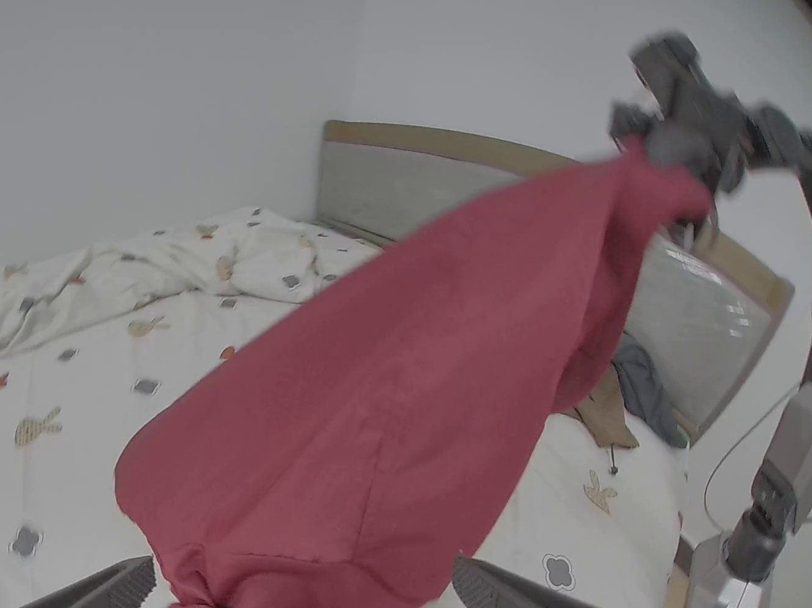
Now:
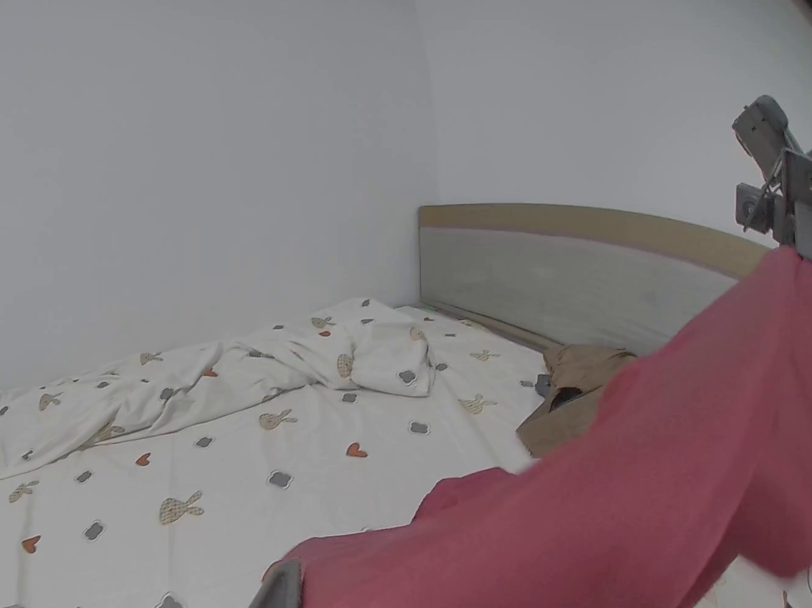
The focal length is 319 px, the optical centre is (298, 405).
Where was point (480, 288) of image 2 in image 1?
[378, 206]
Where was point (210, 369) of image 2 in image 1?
[78, 275]
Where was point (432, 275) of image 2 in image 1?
[331, 191]
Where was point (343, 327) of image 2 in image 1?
[227, 231]
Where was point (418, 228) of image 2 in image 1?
[322, 143]
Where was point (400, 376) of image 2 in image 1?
[284, 280]
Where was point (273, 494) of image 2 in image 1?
[137, 402]
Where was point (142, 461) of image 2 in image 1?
[0, 383]
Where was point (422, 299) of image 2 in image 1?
[319, 216]
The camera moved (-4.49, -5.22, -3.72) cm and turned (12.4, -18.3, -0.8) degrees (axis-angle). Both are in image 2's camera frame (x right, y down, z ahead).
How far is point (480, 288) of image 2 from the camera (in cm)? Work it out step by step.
Match in image 1: (378, 206)
Lens distortion: too large to triangulate
Depth ≈ 100.2 cm
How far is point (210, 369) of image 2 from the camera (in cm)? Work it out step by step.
Match in image 1: (78, 275)
Lens distortion: too large to triangulate
Depth ≈ 82.7 cm
